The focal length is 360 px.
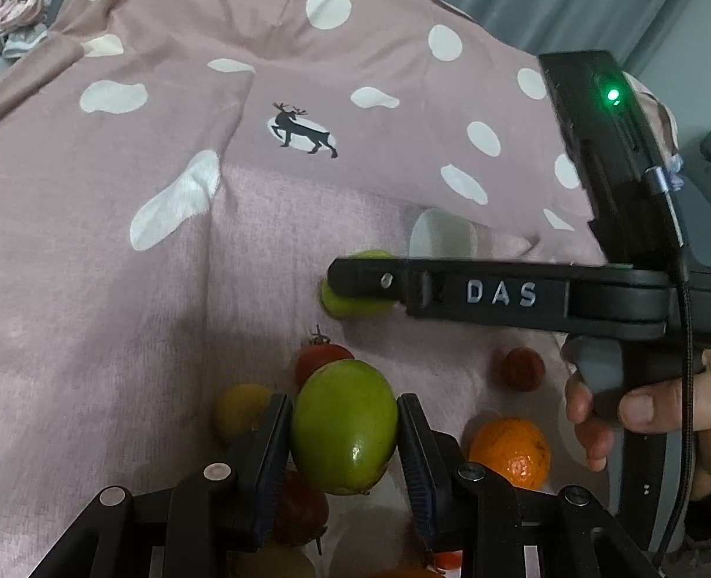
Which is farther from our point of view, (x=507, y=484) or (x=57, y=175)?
(x=57, y=175)

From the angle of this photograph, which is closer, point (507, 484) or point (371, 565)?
point (507, 484)

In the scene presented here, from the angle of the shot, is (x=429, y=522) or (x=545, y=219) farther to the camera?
(x=545, y=219)

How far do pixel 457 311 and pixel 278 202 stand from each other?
13.7 cm

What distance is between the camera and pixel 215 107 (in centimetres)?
27.9

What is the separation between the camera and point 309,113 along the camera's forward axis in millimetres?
356

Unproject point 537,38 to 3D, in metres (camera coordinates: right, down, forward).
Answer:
(0.585, -0.814, 0.847)

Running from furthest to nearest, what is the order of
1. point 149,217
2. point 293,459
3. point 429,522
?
point 149,217 → point 293,459 → point 429,522

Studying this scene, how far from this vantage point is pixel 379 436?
0.097 m

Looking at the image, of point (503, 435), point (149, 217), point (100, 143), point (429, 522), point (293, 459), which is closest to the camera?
point (429, 522)

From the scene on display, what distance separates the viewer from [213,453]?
0.111 metres

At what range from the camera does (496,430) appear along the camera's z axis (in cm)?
15.3

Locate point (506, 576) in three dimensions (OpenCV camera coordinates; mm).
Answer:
(27, 49, 44)

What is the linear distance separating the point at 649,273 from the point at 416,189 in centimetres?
27.5

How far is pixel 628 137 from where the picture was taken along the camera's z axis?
83 mm

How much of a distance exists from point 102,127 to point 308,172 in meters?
0.174

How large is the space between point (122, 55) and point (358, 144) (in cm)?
30.3

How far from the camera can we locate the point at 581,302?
0.275ft

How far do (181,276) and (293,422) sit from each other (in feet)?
0.247

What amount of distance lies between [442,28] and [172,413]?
63.4cm

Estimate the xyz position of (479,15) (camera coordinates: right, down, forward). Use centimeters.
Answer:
(36.9, -81.6, 79.8)

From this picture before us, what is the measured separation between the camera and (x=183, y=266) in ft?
0.449

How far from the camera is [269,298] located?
0.179 metres
